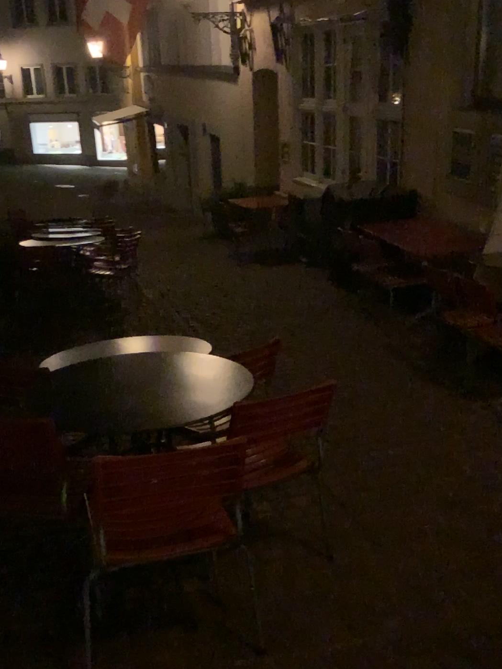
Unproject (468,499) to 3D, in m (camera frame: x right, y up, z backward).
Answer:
(0.95, -0.72, -3.29)

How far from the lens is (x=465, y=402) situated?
4401mm

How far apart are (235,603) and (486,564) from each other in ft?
3.10

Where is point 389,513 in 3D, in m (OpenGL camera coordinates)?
(0.59, -0.77, -3.22)

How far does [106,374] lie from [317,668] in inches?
48.5

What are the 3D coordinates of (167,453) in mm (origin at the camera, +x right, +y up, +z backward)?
(-228, -323, -2068)

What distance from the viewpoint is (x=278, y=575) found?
2785 millimetres

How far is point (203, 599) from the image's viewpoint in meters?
2.63

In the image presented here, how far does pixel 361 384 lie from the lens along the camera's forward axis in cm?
482

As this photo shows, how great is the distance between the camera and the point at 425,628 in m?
2.45

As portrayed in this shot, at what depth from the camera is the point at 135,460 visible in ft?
6.60

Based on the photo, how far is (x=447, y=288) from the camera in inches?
178

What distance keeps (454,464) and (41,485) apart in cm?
202

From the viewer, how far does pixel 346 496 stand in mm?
3388

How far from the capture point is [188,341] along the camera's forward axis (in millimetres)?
3150
